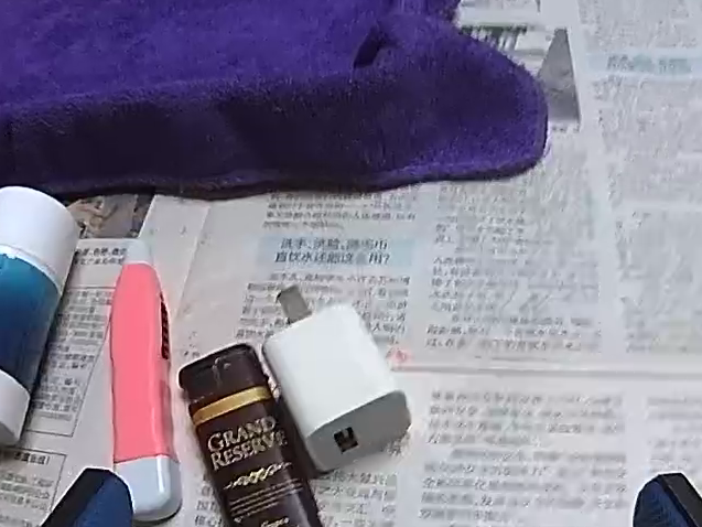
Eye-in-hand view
Question: quick depth q: does the purple towel at (225, 31) need to go farther from the cam or closer to the cam to get to the white charger plug at (347, 409)?
1: farther 2: closer
Answer: 2: closer

Question: To head to the purple towel at (225, 31), should the pink pen at (146, 464) move down or up in the image?
1: up 2: down
Answer: 1: up

Question: Which side of the image would the white charger plug at (347, 409) move toward on its way to the purple towel at (225, 31), the left or the right?
1: right 2: left
Answer: 2: left

Question: Looking at this image, is the pink pen at (146, 464) placed to the right or the left of the white charger plug at (347, 409)?
1: left 2: right
Answer: 1: left

Question: depth check: moving the purple towel at (225, 31) to the pink pen at (146, 464), does it go closer to the camera or farther from it?
1: closer 2: farther
Answer: 1: closer

Question: if the fingers only open to 1 centimeter, is the white charger plug at (347, 409) too wide for them?
1: No 2: Yes
Answer: 2: Yes

